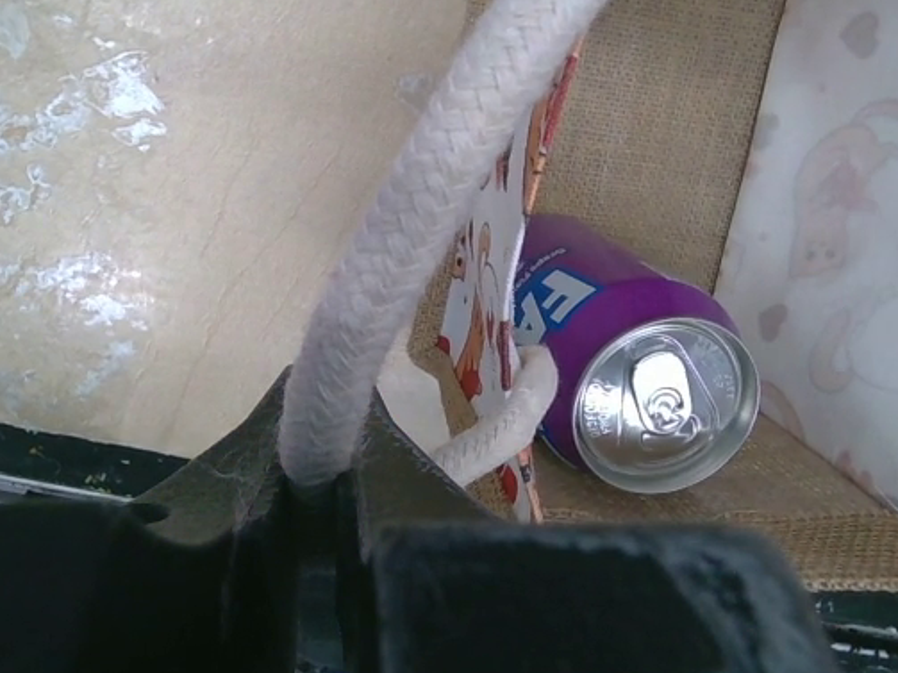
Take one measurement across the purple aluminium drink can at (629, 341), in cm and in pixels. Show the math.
Actual span ≈ 5.8 cm
Opposite edges: (564, 459), (666, 277)
Span in the image = √((666 - 564)² + (459 - 277)²) = 209 px
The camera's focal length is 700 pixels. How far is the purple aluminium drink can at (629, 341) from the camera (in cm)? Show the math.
Distance = focal length · actual span / span in the image = 700 · 5.8 / 209 = 19.4 cm
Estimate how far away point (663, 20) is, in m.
0.273
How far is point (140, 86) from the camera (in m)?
0.266
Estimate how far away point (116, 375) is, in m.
0.296
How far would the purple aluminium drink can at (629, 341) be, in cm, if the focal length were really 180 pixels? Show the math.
Distance = focal length · actual span / span in the image = 180 · 5.8 / 209 = 5.0 cm
